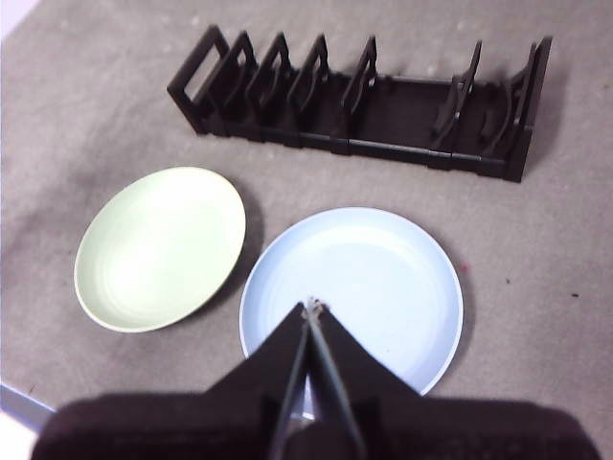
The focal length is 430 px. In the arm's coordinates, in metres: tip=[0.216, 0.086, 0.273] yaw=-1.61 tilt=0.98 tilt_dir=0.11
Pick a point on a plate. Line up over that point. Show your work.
Plate: pixel (158, 251)
Going straight down, the gripper lands at: (381, 439)
Gap right in the picture ~ -0.238 m
Gap up in the picture ~ 0.200 m
Picture right, in the arm's axes = (cos(yaw), sin(yaw)) = (cos(-1.61), sin(-1.61)) = (-0.039, -0.999)
Picture up, in the arm's axes = (-sin(yaw), cos(yaw)) = (0.999, -0.039)
Move = gap right * picture right + gap up * picture up = -0.238 * (-0.039, -0.999) + 0.200 * (0.999, -0.039) = (0.209, 0.230) m
Target = tip + move = (0.216, 0.086) + (0.209, 0.230) = (0.425, 0.316) m
Length of the move = sqrt(0.209**2 + 0.230**2) = 0.311 m
Already lined up (within 0.02 m)? 0.311 >= 0.02, so no
